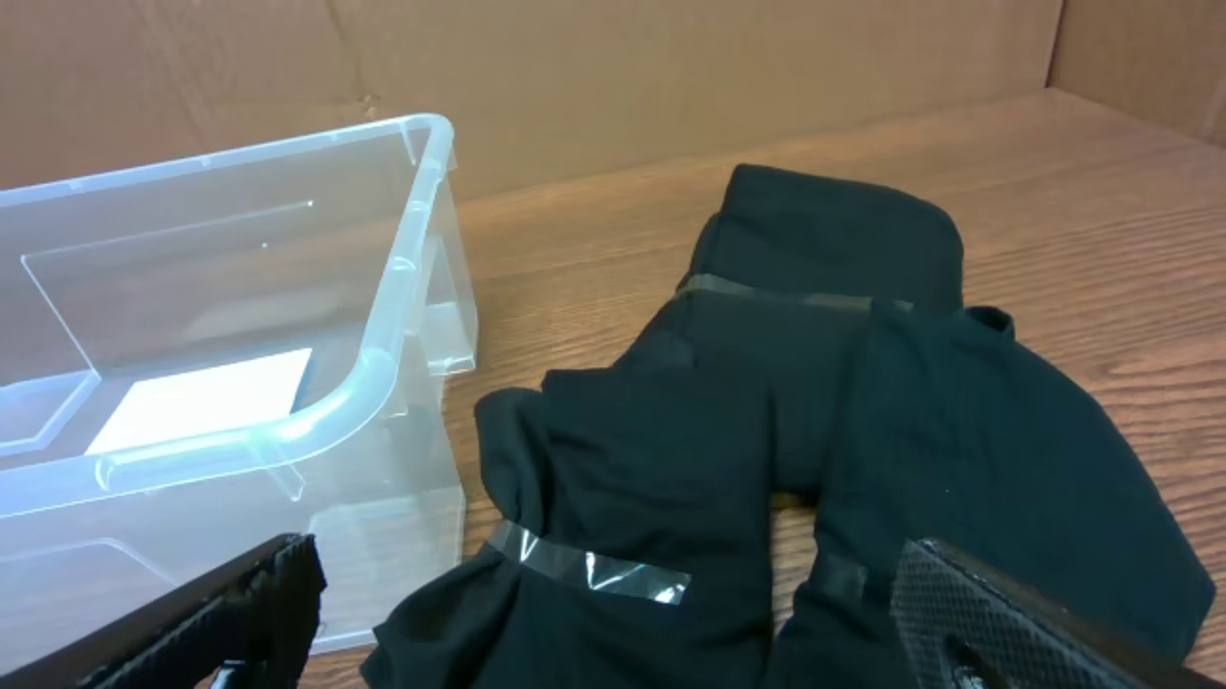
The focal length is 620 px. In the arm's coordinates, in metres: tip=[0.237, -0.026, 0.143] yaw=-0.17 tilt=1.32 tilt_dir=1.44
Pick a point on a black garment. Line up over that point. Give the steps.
Black garment: at (627, 450)
Spot straight below the gripper: below the image
Offset right in the image ≈ -0.009 m
Offset up in the image ≈ 0.122 m
Image right, in the arm's axes = (cos(yaw), sin(yaw)) = (cos(-0.17), sin(-0.17)) = (0.986, -0.169)
Image up, in the arm's axes = (-sin(yaw), cos(yaw)) = (0.169, 0.986)
Move = offset right × image right + offset up × image up = -0.009 × (0.986, -0.169) + 0.122 × (0.169, 0.986) = (0.012, 0.122) m
Target = tip + move = (0.237, -0.026) + (0.012, 0.122) = (0.249, 0.096) m
Distance to move = √(0.012² + 0.122²) = 0.123 m
Already lined up (within 0.02 m)? 0.123 ≥ 0.02, so no
